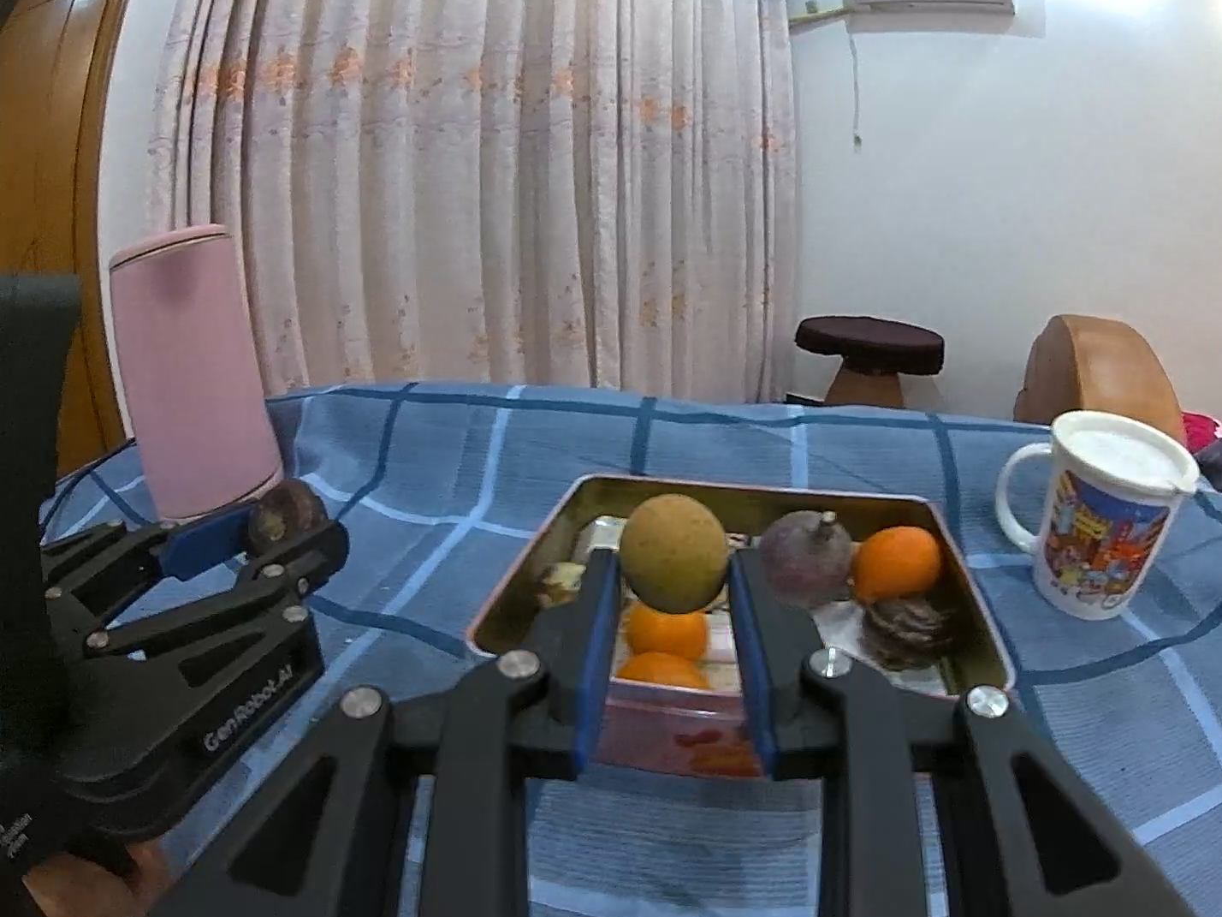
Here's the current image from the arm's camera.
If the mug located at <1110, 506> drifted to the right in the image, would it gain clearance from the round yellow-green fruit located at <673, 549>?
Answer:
Yes
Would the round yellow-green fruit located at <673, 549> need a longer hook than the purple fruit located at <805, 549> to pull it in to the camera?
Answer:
No
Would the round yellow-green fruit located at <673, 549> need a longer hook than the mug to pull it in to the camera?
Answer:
No
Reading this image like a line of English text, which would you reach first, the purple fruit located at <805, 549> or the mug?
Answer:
The purple fruit
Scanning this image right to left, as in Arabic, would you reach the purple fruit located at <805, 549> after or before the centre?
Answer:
Before
